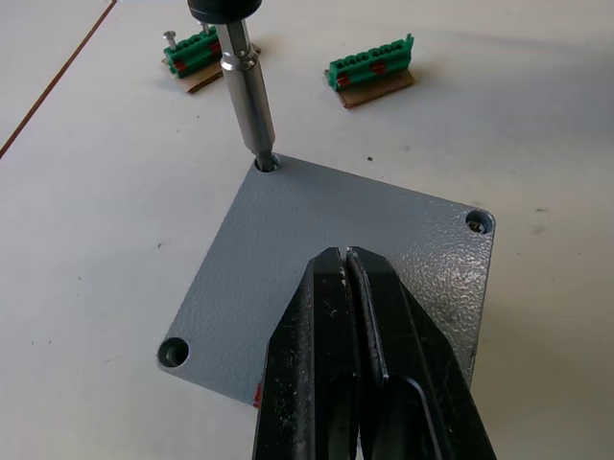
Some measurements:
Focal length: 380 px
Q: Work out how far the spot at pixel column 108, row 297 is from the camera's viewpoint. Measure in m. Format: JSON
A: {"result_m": 0.158}
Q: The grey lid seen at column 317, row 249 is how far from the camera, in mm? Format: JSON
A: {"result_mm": 105}
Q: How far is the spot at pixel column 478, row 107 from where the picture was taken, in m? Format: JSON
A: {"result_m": 0.203}
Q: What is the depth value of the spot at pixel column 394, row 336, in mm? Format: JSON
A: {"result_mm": 64}
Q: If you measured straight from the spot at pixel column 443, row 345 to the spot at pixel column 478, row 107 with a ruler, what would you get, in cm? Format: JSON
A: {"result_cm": 17.6}
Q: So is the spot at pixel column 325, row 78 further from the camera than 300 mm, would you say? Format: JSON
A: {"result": false}
